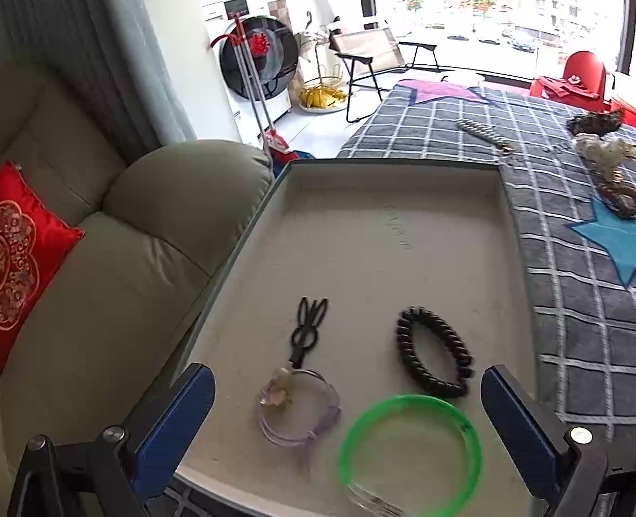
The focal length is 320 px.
Which is closer to where the photo was taken from, the spot at pixel 200,93 or the spot at pixel 146,78?

The spot at pixel 146,78.

Which is closer to where the photo was taken from, the spot at pixel 180,183 or the spot at pixel 349,46?

The spot at pixel 180,183.

Which is closer to where the photo was taken from, the spot at pixel 338,293 or the spot at pixel 236,83?

The spot at pixel 338,293.

From this vantage point, how far off is the spot at pixel 549,397?

14.6 centimetres.

The spot at pixel 146,78 from the spot at pixel 338,293, distance?

78.7 centimetres.

Could you work out the distance between the spot at pixel 180,183 and the spot at pixel 549,397?

58.1 centimetres.

Compute the norm of the vector from the spot at pixel 236,83 to the spot at pixel 200,93.

60.9 centimetres.

